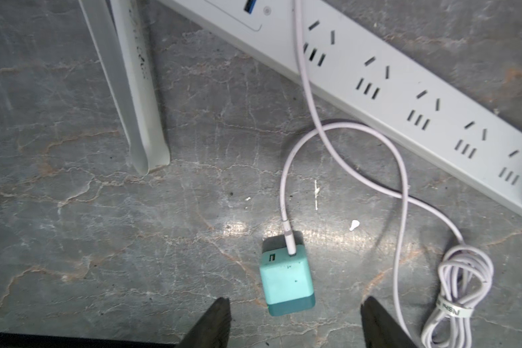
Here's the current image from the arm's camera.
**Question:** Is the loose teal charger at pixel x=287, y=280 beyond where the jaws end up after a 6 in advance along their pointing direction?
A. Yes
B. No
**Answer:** B. No

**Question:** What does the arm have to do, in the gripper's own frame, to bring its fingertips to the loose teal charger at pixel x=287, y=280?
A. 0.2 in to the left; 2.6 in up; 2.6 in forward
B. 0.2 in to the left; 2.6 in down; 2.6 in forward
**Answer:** B. 0.2 in to the left; 2.6 in down; 2.6 in forward

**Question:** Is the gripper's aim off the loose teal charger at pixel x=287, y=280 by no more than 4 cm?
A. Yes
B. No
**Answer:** B. No

